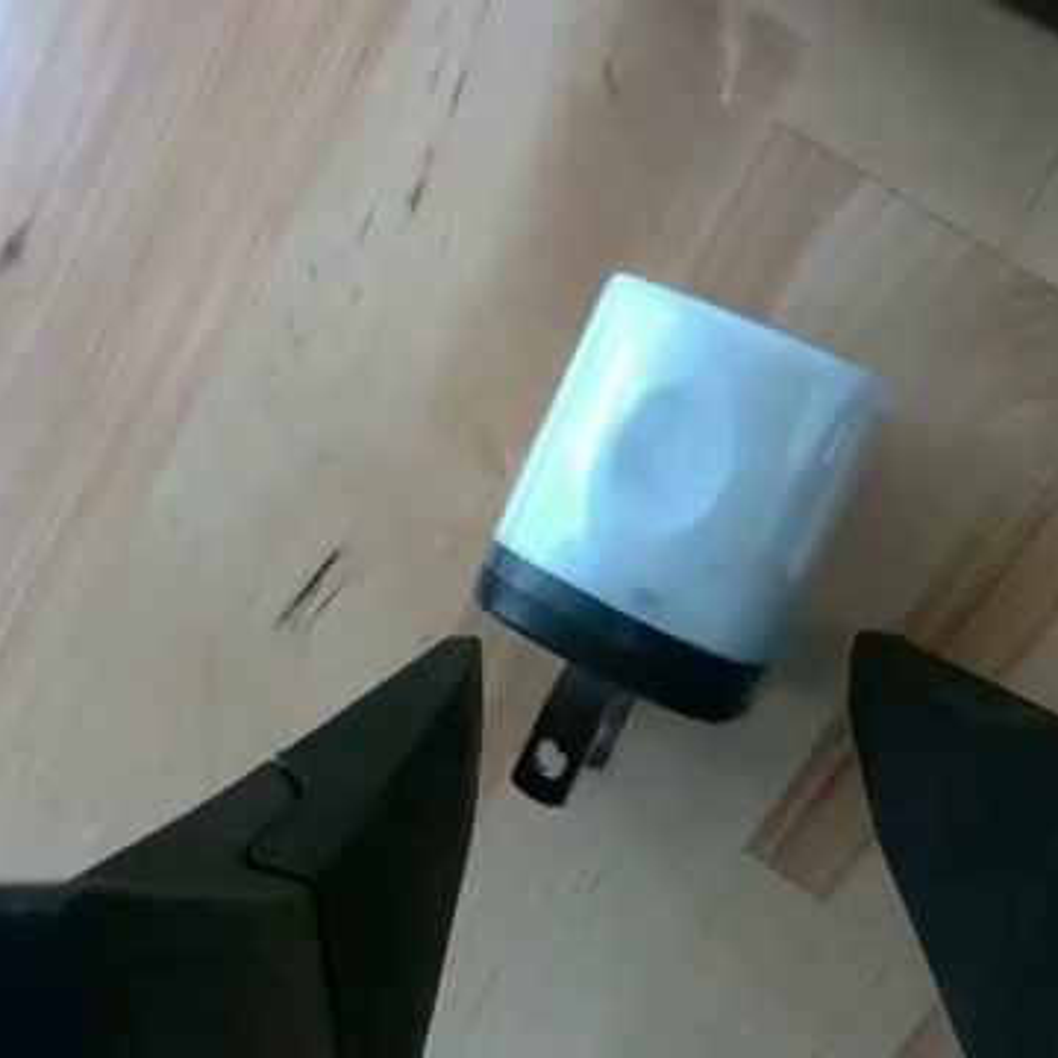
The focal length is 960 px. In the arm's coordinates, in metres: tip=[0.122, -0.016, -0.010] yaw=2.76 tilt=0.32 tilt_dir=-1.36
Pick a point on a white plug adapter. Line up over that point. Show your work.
White plug adapter: pixel (671, 504)
Going straight down, the gripper lands at: (688, 684)
Offset right in the picture ≈ 0.001 m
Offset up in the picture ≈ 0.023 m
Picture right, in the arm's axes = (cos(yaw), sin(yaw)) = (cos(2.76), sin(2.76)) = (-0.928, 0.372)
Picture up, in the arm's axes = (-sin(yaw), cos(yaw)) = (-0.372, -0.928)
Move = offset right · picture right + offset up · picture up = 0.001 · (-0.928, 0.372) + 0.023 · (-0.372, -0.928) = (-0.009, -0.021) m
New position = tip + move = (0.122, -0.016) + (-0.009, -0.021) = (0.113, -0.037) m
Length of the move = √((-0.009)² + (-0.021)²) = 0.023 m
Lined up before moving (within 0.02 m)? 0.023 ≥ 0.02, so no
